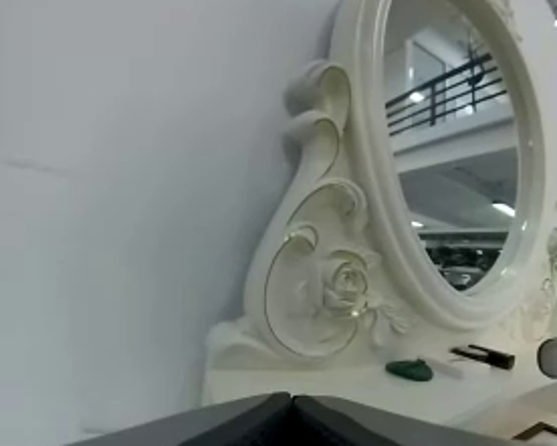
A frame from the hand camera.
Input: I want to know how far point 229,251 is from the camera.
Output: 12.3 inches
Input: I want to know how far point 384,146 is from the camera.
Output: 12.6 inches
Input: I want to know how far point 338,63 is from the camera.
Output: 11.8 inches
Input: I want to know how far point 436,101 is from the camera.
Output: 18.4 inches
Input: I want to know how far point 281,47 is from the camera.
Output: 13.8 inches
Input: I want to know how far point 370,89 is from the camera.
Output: 12.5 inches
